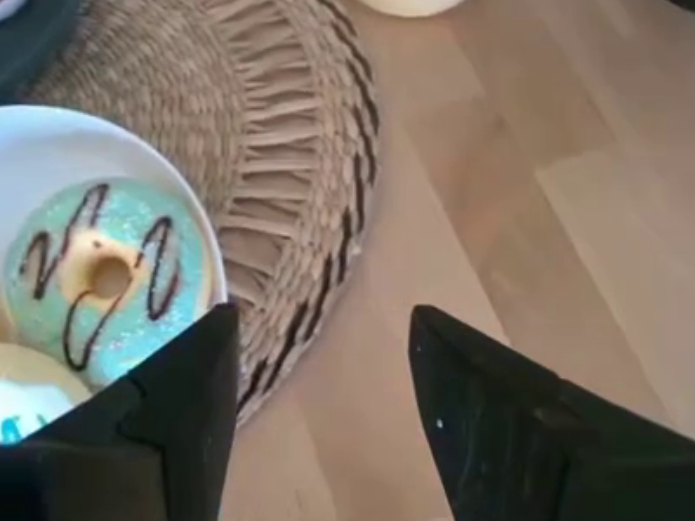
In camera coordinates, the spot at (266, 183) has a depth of 0.26 metres.
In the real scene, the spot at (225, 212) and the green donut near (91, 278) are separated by 0.07 metres, point to point.
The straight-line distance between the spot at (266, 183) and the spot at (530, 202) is 0.12 metres.
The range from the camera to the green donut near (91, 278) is 0.21 metres.
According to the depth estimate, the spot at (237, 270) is 0.25 metres from the camera.
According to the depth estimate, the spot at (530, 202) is 0.27 metres from the camera.
